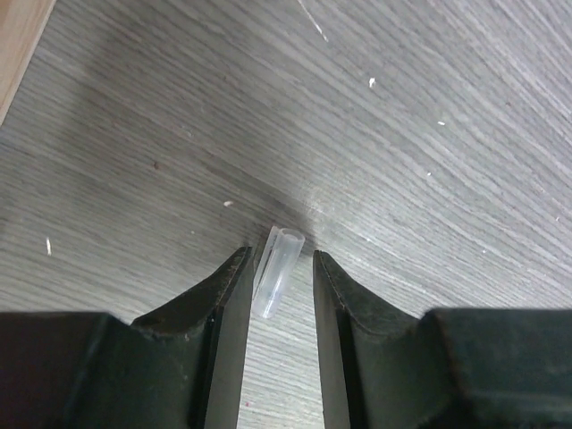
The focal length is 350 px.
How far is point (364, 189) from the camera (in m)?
0.149
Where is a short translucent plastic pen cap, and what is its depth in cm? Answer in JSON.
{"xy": [284, 243], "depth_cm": 15.1}
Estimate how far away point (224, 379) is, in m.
0.082
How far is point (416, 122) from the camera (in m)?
0.143
